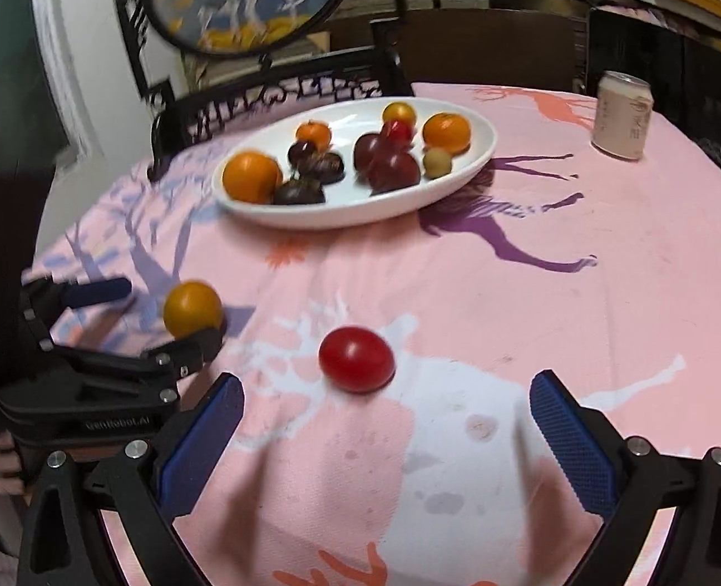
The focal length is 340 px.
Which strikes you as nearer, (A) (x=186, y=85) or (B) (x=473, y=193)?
(B) (x=473, y=193)

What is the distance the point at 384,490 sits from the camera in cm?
12.0

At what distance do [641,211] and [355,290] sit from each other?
0.236 metres

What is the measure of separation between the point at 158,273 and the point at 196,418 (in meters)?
0.205

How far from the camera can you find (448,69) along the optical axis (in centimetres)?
90.7

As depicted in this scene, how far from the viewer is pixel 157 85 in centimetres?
37.4

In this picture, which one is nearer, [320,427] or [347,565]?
[347,565]

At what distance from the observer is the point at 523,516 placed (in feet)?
0.328

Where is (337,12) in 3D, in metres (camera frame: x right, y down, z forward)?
(-0.108, -0.992, 0.917)

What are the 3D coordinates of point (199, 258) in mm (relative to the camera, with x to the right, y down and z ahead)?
(-127, -26, 247)

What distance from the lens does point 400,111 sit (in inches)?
12.40

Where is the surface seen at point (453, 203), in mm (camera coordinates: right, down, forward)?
(69, -67, 243)

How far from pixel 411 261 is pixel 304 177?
0.418ft

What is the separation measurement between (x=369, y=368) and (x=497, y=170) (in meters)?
0.218

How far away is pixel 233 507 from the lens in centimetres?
12.1

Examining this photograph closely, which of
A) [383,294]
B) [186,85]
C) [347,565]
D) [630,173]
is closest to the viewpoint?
[347,565]

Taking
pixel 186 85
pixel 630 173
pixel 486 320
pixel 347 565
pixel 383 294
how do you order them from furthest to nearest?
pixel 186 85 > pixel 630 173 > pixel 383 294 > pixel 486 320 > pixel 347 565

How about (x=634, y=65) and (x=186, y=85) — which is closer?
(x=634, y=65)

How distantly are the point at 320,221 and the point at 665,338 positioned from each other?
0.217m

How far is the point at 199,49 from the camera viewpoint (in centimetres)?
34.4

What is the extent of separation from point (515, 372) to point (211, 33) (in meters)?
0.514

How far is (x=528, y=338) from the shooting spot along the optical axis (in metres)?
0.156

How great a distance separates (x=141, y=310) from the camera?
0.218 m
